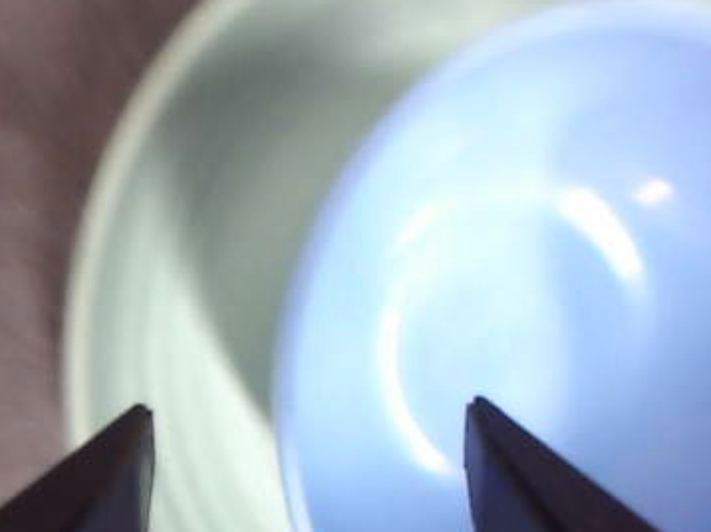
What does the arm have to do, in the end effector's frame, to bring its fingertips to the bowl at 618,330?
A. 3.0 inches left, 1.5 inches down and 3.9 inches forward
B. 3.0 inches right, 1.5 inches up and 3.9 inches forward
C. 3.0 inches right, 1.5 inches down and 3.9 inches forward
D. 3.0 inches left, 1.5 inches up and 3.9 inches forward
C. 3.0 inches right, 1.5 inches down and 3.9 inches forward
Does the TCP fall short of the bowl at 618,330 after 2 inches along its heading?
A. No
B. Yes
B. Yes
